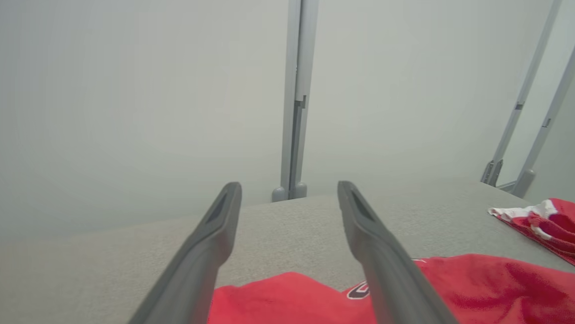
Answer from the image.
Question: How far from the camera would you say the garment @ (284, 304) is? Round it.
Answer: 18 centimeters.

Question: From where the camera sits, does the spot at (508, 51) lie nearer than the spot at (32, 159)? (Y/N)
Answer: N.

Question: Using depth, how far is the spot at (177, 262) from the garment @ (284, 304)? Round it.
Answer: 14 centimeters.

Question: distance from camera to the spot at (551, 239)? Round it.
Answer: 31 centimeters.

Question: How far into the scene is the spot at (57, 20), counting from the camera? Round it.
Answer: 41 centimeters.

